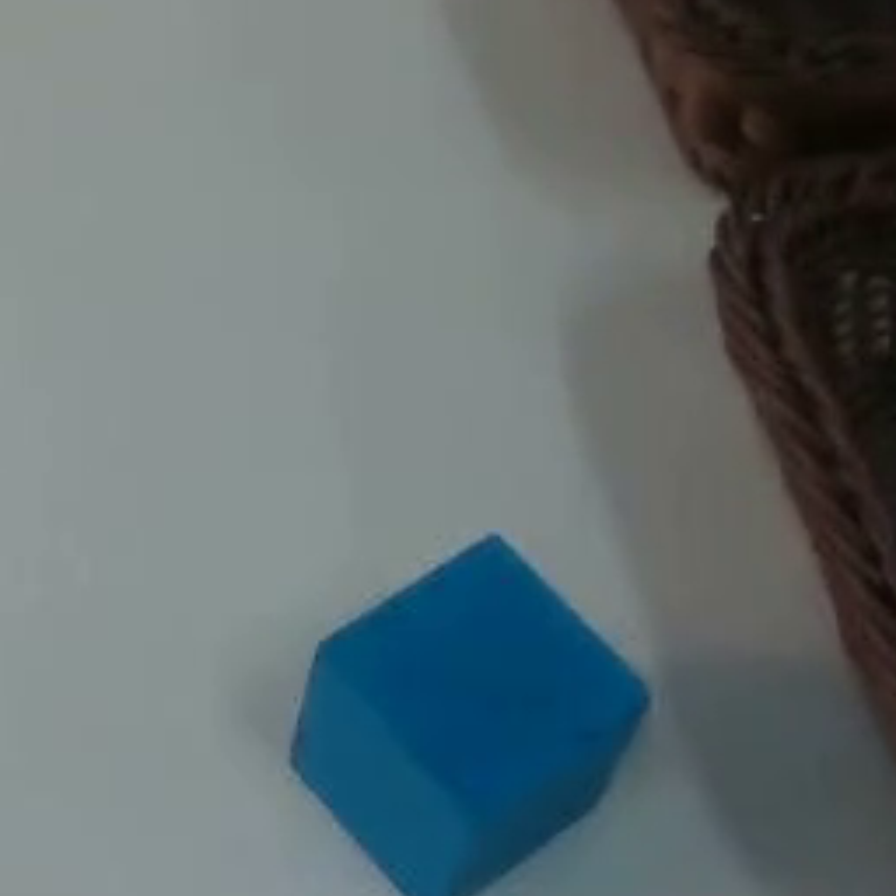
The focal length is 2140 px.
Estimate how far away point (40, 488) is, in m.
0.496
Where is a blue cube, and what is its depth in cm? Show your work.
Position in the image: (467, 722)
Edge pixels: (342, 828), (579, 616)
Size in the image = √((579 - 342)² + (828 - 616)²) = 318 px
Physical size ≈ 6.7 cm
Distance from the camera = focal length · physical size / size in the image = 2140 · 6.7 / 318 = 45.1 cm
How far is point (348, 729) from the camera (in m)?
0.429
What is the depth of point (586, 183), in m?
0.567
